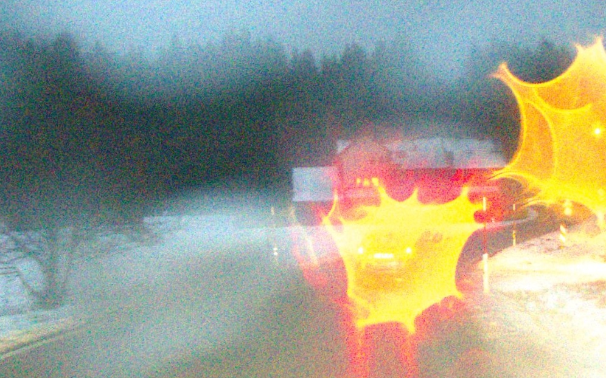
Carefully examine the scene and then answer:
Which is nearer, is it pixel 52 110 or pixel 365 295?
pixel 365 295

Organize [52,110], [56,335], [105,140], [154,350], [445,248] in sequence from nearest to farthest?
[154,350]
[56,335]
[445,248]
[52,110]
[105,140]

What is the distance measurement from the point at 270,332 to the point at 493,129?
10.7 m

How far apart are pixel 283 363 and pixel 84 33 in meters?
27.4

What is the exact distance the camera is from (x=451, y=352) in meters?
13.2

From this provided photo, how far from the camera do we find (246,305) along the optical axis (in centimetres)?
2014

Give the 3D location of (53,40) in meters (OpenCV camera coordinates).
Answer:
(-9.35, -5.29, 37.26)

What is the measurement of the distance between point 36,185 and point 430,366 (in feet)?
84.5

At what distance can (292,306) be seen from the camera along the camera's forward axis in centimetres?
1928

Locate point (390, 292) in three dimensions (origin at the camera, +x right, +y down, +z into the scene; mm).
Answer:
(2271, 2565, 25336)

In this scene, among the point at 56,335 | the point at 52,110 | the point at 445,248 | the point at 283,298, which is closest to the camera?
the point at 56,335

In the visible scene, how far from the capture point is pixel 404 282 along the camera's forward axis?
25356 millimetres

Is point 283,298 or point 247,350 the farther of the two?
point 283,298

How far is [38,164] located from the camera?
3504cm

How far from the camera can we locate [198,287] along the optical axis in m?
26.8

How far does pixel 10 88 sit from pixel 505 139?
20290 millimetres

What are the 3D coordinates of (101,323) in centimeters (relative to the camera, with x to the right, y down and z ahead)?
(-346, 219, 1684)

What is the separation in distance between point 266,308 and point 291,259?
16443 millimetres

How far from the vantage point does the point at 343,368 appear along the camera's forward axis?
11.4m

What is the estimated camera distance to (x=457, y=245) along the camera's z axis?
24005mm

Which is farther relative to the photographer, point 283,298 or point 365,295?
point 365,295

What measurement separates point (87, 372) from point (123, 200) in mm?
23789

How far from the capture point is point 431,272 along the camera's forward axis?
24.1 metres
